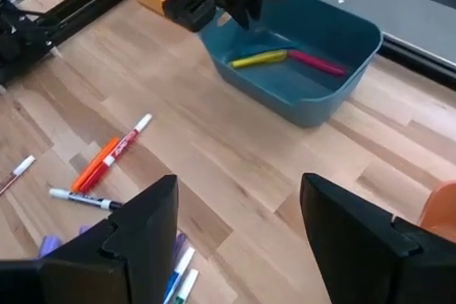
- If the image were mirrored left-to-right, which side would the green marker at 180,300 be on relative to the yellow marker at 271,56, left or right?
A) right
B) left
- A
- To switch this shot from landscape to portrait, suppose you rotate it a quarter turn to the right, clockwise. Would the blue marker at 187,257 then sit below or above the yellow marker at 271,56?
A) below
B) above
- B
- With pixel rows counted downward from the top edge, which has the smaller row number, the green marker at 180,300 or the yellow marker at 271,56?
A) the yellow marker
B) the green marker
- A
